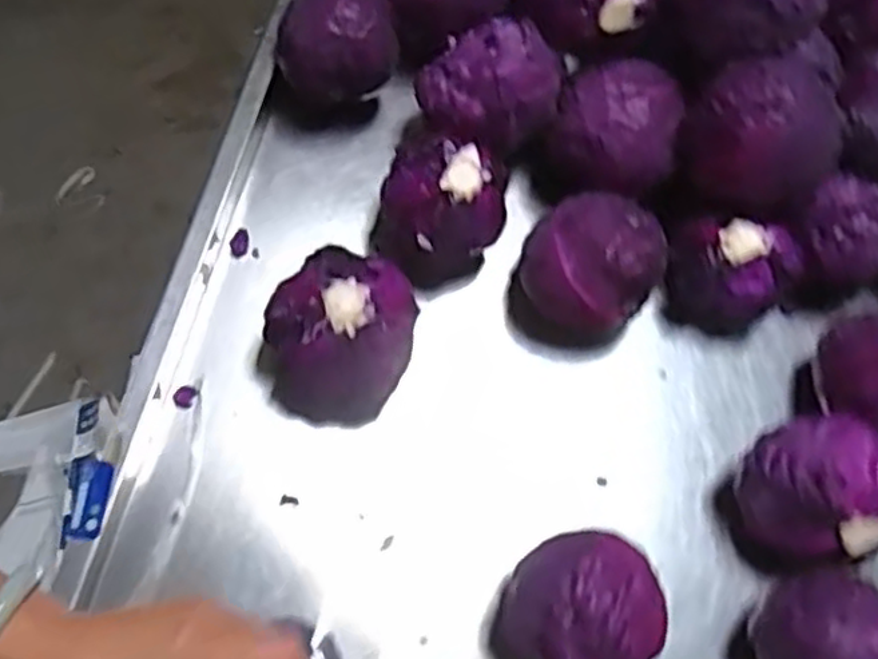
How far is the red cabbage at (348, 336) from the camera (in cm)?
68.6
